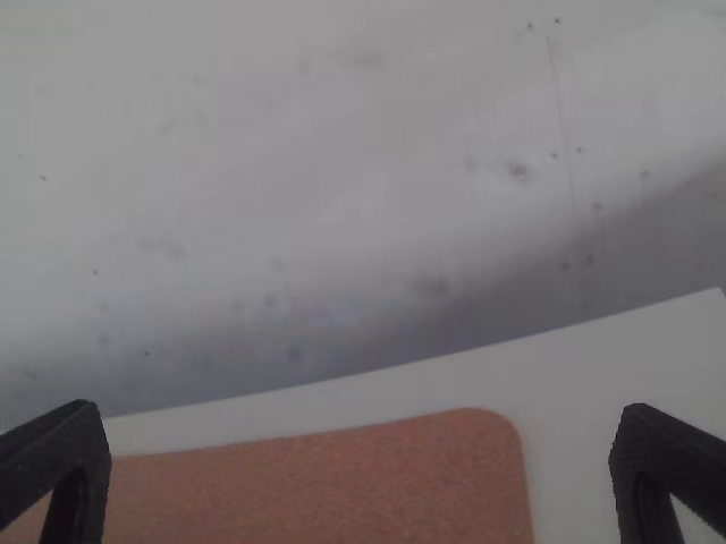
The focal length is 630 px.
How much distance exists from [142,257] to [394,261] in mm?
328

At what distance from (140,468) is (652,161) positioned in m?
0.67

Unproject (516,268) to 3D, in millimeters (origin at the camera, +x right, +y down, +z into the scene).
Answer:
(188, -23, 794)

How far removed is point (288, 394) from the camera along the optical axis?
500 mm

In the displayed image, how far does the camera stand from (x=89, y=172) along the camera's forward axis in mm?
698

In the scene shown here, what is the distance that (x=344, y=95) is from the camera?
0.67m

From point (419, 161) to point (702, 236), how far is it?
1.376 feet

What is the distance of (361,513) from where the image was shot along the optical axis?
1.232 ft

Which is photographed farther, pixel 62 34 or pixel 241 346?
pixel 241 346

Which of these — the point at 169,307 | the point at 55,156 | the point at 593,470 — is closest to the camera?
the point at 593,470

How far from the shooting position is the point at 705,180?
2.347ft

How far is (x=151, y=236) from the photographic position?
0.75 m

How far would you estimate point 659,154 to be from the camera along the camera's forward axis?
2.291 ft

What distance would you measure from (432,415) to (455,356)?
6.5cm

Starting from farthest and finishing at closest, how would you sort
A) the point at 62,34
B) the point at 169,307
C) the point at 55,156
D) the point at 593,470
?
1. the point at 169,307
2. the point at 55,156
3. the point at 62,34
4. the point at 593,470

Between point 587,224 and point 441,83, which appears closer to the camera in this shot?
point 441,83

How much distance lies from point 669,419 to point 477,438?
1.097 ft

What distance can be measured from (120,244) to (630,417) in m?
0.76

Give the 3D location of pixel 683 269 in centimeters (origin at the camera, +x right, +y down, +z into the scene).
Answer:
(44.5, -2.4, 79.0)

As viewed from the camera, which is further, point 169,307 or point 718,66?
point 169,307

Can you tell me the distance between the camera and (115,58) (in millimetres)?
618

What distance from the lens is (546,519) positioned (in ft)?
1.11

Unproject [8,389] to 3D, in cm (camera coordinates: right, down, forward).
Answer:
(-63.5, 18.2, 90.3)
